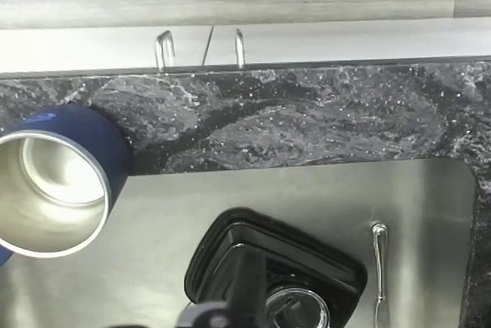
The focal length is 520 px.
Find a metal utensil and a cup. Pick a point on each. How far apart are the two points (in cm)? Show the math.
Metal utensil: pixel (379, 230), depth ≈ 65.5 cm
Cup: pixel (47, 175), depth ≈ 42.0 cm
Difference across the image ≈ 30.5 cm
Depth difference = 65.5 - 42.0 = 23.5 cm
Straight-line distance = √(difference across the image² + depth difference²) = √(30.5² + 23.5²) = 38.5 cm
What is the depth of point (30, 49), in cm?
49.1
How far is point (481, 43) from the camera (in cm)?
52.1
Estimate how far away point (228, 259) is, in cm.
60.7
